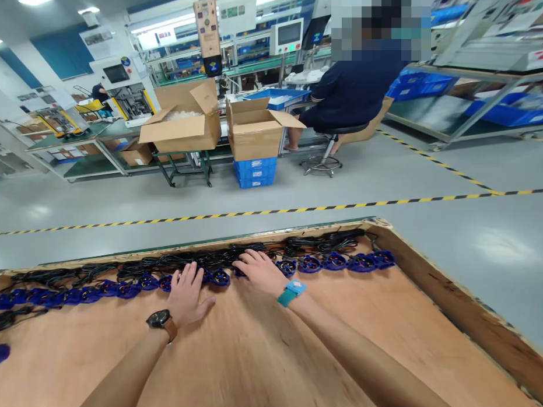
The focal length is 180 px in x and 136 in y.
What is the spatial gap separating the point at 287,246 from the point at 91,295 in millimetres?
592

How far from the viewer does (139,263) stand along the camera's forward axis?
489 millimetres

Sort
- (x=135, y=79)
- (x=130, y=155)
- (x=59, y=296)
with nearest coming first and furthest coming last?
(x=59, y=296) → (x=135, y=79) → (x=130, y=155)

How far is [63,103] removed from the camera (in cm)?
129.1

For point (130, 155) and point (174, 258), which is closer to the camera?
point (174, 258)

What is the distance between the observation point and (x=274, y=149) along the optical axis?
164.0cm

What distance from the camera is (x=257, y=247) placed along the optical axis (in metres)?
0.571

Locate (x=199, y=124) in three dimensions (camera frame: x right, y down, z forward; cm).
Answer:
(-48.3, -75.7, 123.5)

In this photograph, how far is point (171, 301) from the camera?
38.4 cm

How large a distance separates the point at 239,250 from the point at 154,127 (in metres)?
1.425

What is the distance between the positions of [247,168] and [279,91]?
1.217 m

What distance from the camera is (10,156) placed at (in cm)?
171.3

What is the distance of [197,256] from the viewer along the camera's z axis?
0.512 m

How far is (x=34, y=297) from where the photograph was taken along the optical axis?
33.4 centimetres

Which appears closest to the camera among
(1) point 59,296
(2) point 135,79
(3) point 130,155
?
(1) point 59,296

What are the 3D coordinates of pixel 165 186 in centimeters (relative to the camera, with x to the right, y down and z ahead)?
(-122.2, -27.9, 195.8)

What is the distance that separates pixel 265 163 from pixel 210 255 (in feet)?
4.726

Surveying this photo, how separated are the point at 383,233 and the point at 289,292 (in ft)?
1.267

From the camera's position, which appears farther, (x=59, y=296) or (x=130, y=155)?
(x=130, y=155)

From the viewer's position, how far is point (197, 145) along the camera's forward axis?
4.826 feet

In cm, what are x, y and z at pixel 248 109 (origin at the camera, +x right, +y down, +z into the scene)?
(-19.3, -110.2, 168.2)

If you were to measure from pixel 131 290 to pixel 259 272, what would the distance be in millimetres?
363

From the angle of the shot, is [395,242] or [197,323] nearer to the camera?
[197,323]
